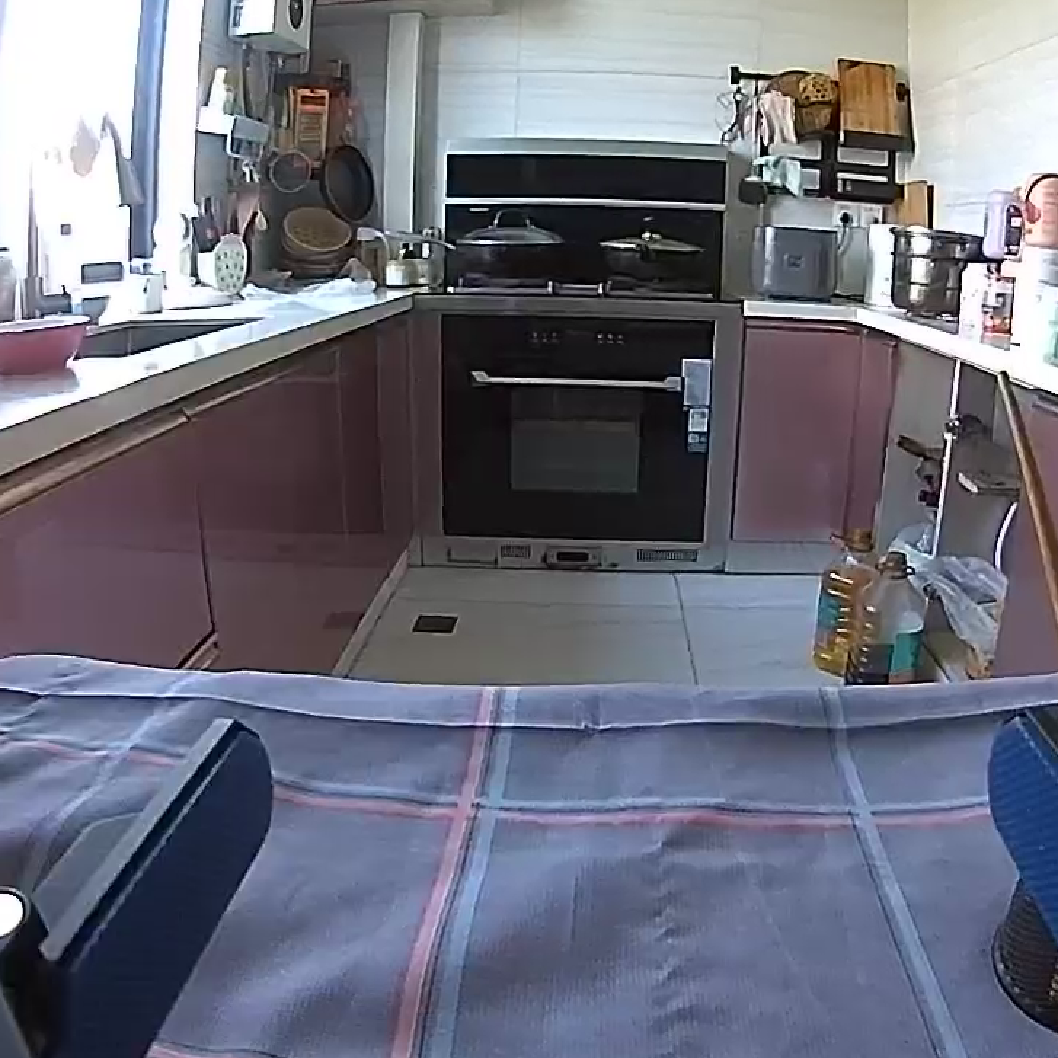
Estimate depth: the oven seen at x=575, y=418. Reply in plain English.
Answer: The range from the camera to the oven seen at x=575, y=418 is 2.52 metres.
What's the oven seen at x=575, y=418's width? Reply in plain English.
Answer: The oven seen at x=575, y=418 is approximately 0.88 metres in width.
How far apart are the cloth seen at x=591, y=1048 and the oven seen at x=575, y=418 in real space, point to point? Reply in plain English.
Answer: The oven seen at x=575, y=418 lies at a distance from the cloth seen at x=591, y=1048 of about 2.31 metres.
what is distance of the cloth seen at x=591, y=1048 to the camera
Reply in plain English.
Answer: In this image, the depth of the cloth seen at x=591, y=1048 is roughly 0.24 metres.
